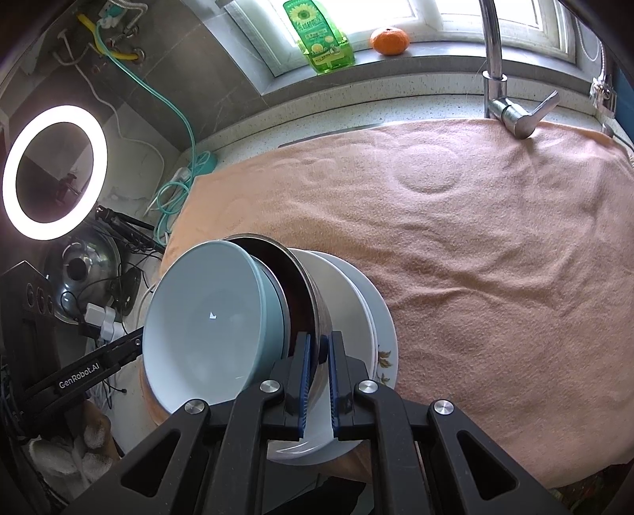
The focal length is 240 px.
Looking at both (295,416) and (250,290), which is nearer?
(295,416)

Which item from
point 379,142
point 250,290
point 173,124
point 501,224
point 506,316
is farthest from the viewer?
point 173,124

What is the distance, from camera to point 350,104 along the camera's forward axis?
1.356 ft

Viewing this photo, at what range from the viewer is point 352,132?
32.0 cm

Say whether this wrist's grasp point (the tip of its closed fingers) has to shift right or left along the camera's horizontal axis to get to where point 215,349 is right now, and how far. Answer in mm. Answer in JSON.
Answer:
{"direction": "left", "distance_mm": 67}

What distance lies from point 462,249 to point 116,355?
0.287 meters

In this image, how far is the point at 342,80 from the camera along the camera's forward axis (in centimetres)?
37.2

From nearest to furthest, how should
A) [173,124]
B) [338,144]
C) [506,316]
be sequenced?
[506,316] → [338,144] → [173,124]

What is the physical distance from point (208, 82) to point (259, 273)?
0.555 metres

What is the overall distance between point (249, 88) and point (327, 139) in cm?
27.2

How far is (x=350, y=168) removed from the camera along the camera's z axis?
29.0cm

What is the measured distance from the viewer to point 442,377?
16.7 centimetres

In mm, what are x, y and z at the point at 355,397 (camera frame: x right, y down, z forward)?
(13, 41, 75)

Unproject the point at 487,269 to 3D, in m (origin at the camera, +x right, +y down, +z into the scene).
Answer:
(0.150, -0.005, 0.180)

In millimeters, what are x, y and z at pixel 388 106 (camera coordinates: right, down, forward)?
(132, -321, 371)

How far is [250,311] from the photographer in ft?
0.446

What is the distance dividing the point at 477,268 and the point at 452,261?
0.025 meters

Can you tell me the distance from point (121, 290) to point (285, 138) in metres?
0.577

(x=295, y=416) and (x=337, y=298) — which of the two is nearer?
(x=295, y=416)

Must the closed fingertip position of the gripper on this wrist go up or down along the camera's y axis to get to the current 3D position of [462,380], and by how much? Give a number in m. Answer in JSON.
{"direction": "down", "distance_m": 0.048}

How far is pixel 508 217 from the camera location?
0.604 ft

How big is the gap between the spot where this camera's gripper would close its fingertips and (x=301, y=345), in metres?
0.027

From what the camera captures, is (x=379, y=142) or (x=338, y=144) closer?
(x=379, y=142)

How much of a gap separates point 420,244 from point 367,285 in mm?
69

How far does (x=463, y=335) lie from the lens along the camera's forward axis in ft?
0.565

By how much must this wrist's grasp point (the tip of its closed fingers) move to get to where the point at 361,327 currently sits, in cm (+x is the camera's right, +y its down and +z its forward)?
(2.8, -0.2, 3.2)

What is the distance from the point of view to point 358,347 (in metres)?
0.157
